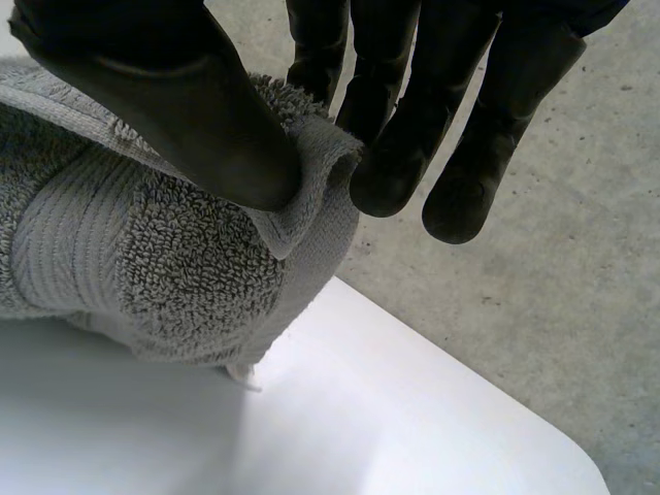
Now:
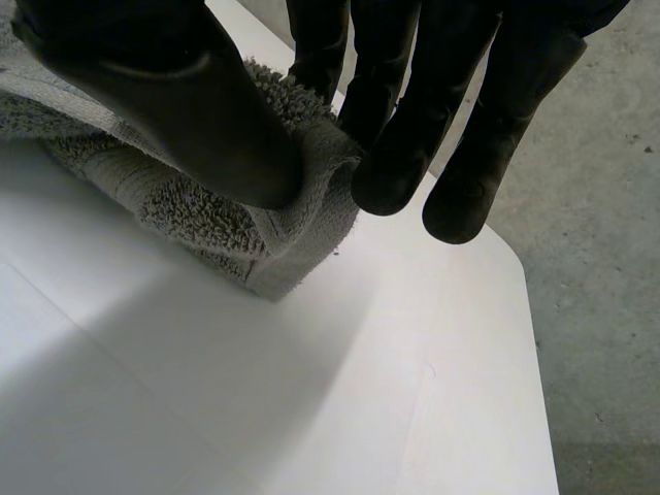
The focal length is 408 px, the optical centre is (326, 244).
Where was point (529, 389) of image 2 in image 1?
out of view
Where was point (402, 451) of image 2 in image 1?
out of view
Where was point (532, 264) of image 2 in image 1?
[606, 460]
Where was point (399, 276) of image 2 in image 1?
out of view
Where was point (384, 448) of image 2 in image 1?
out of view
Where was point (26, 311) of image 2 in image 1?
out of view
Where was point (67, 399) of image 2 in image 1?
out of view
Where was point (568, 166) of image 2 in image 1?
[613, 357]
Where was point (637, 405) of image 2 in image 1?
out of view
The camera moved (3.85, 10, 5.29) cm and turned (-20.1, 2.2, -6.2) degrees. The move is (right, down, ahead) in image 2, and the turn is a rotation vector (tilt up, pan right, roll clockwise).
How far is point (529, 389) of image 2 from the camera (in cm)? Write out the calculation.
Same point in image 1: out of view, so can't triangulate
Estimated depth ~ 35.4 cm
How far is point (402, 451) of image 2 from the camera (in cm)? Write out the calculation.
Same point in image 1: out of view, so can't triangulate
Estimated depth ~ 21.3 cm
